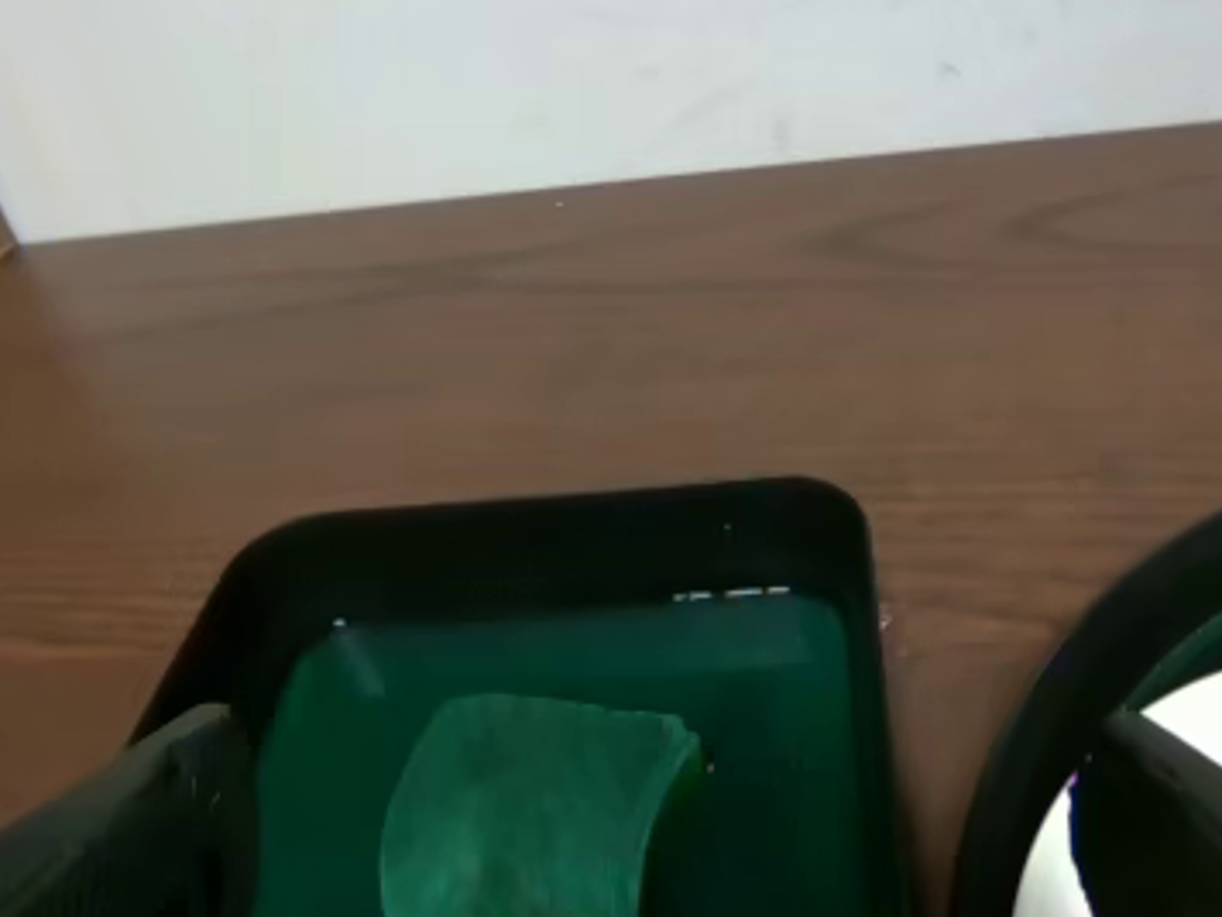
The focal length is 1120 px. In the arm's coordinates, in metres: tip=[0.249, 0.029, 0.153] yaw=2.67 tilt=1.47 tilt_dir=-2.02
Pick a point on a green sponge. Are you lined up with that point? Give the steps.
Green sponge: at (540, 781)
Spot straight below the gripper: below the image
Offset right in the image ≈ -0.050 m
Offset up in the image ≈ 0.106 m
Image right, in the arm's axes = (cos(yaw), sin(yaw)) = (cos(2.67), sin(2.67)) = (-0.891, 0.454)
Image up, in the arm's axes = (-sin(yaw), cos(yaw)) = (-0.454, -0.891)
Move = offset right × image right + offset up × image up = -0.050 × (-0.891, 0.454) + 0.106 × (-0.454, -0.891) = (-0.004, -0.117) m
Goal = tip + move = (0.249, 0.029) + (-0.004, -0.117) = (0.245, -0.088) m
Length of the move = √((-0.004)² + (-0.117)²) = 0.117 m
Lined up (within 0.02 m)? 0.117 ≥ 0.02, so no
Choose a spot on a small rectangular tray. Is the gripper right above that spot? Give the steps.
Small rectangular tray: at (647, 599)
Spot straight below the gripper: below the image
Offset right in the image ≈ -0.031 m
Offset up in the image ≈ 0.190 m
Image right, in the arm's axes = (cos(yaw), sin(yaw)) = (cos(2.67), sin(2.67)) = (-0.891, 0.454)
Image up, in the arm's axes = (-sin(yaw), cos(yaw)) = (-0.454, -0.891)
Move = offset right × image right + offset up × image up = -0.031 × (-0.891, 0.454) + 0.190 × (-0.454, -0.891) = (-0.059, -0.183) m
Goal = tip + move = (0.249, 0.029) + (-0.059, -0.183) = (0.190, -0.154) m
Length of the move = √((-0.059)² + (-0.183)²) = 0.192 m
Lined up (within 0.02 m)? 0.192 ≥ 0.02, so no
